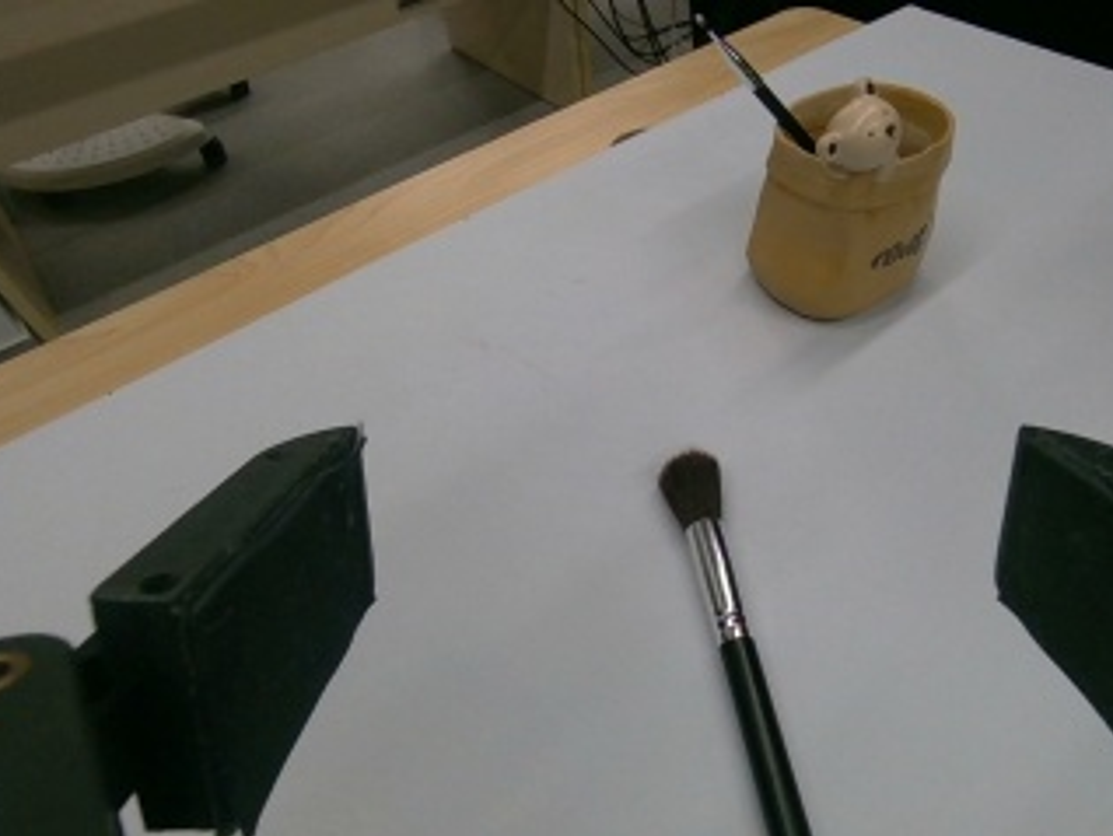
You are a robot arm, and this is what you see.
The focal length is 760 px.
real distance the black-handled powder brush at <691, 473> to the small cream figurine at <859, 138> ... 13.9 cm
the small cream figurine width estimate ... 2.6 cm
